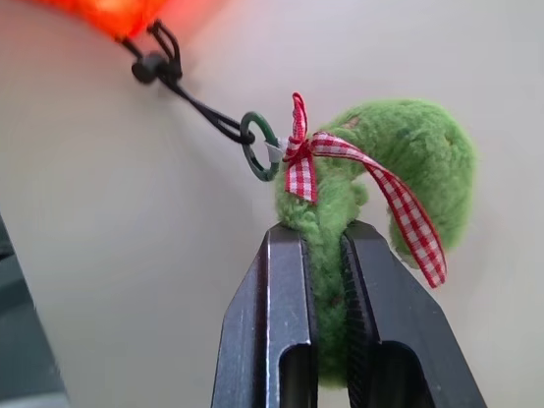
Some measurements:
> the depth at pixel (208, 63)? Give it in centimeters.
Roughly 17.1 cm.
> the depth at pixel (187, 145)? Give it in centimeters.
Roughly 15.7 cm.
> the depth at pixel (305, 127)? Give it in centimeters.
Roughly 10.3 cm.
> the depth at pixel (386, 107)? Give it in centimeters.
Roughly 10.1 cm.
